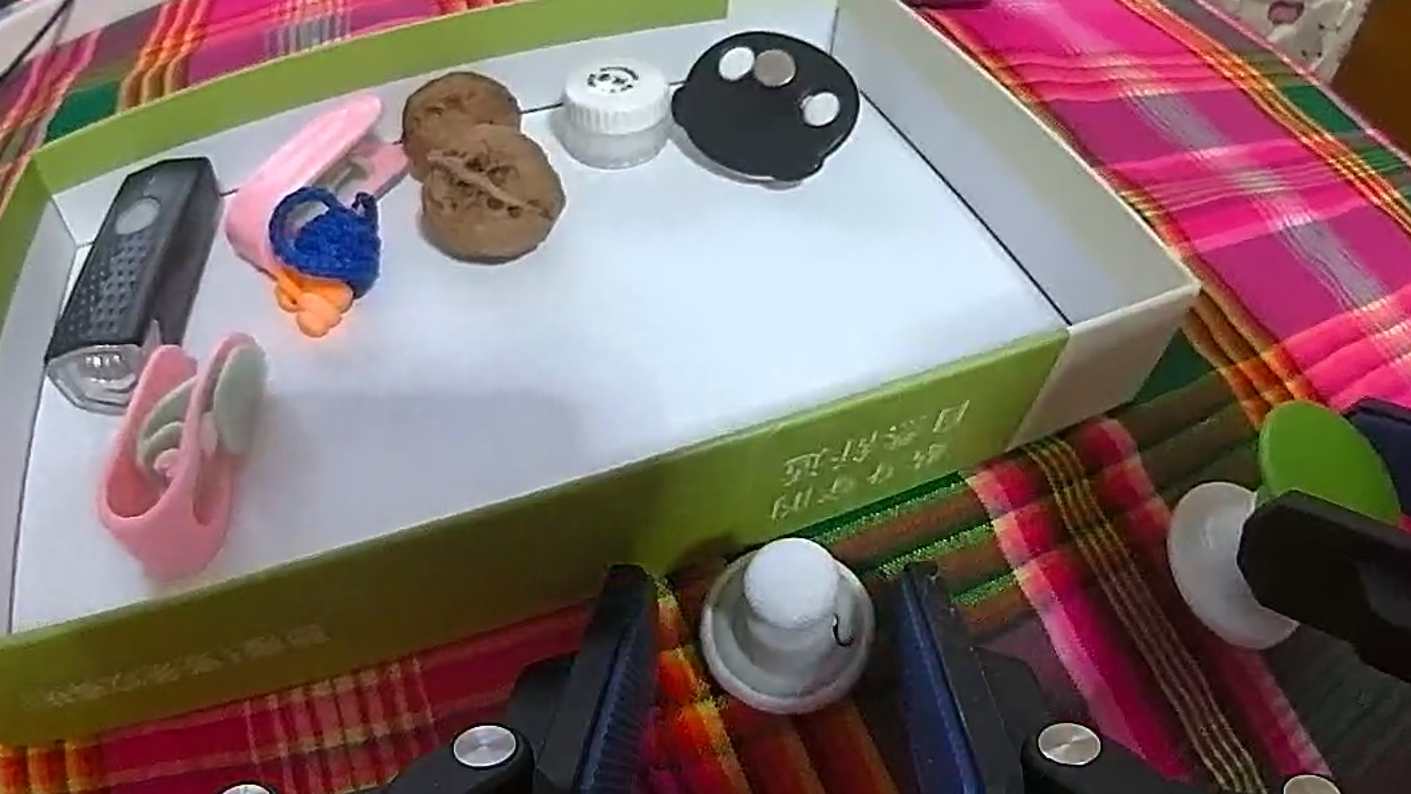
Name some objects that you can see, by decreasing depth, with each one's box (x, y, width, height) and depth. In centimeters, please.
black round object: [671, 31, 190, 151], 19.3 cm
white bottle cap: [556, 58, 115, 109], 18.6 cm
pink clip: [225, 94, 181, 182], 16.1 cm
pink clip: [98, 333, 168, 249], 11.7 cm
white bottle cap: [700, 538, 174, 176], 10.2 cm

